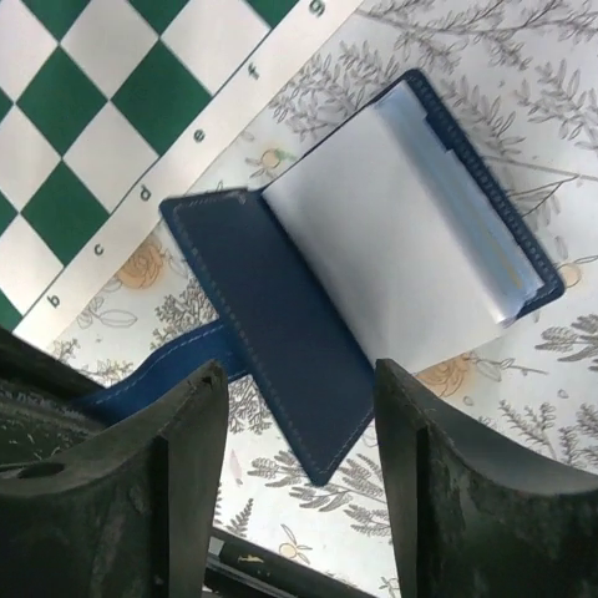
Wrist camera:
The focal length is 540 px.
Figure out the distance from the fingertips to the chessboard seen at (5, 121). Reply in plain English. The chessboard sits 0.213 m from the gripper's fingertips.
